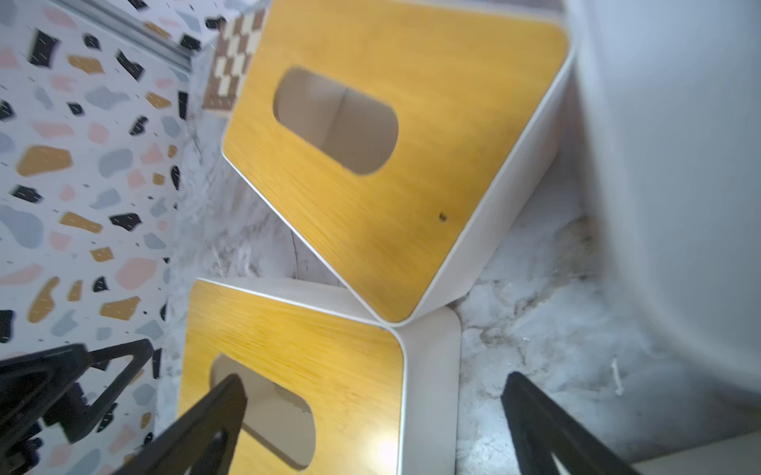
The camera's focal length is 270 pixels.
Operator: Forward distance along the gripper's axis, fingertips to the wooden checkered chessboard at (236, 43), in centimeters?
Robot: 36.5 centimeters
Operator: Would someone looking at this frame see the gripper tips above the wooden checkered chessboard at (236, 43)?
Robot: no
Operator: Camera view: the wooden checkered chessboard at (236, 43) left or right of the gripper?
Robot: left
